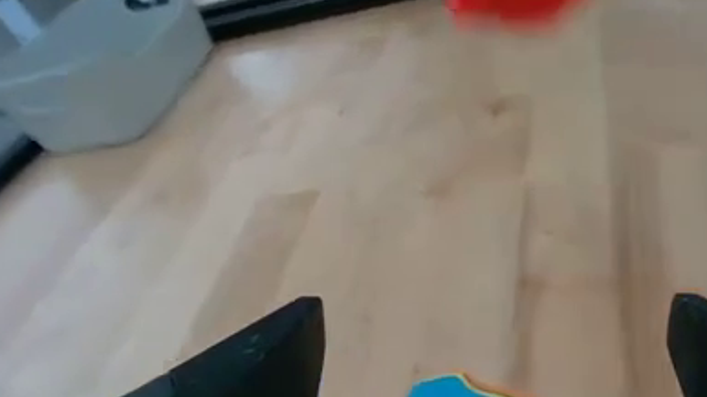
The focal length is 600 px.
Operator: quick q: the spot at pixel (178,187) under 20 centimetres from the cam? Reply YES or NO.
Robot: NO.
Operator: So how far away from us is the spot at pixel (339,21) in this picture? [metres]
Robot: 0.62 metres.
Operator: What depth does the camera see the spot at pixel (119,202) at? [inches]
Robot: 19 inches.
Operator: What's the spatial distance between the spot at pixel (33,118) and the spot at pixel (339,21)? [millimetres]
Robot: 293 millimetres.
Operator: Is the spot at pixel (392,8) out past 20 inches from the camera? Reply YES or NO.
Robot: YES.
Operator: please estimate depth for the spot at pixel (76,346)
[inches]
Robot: 15 inches.
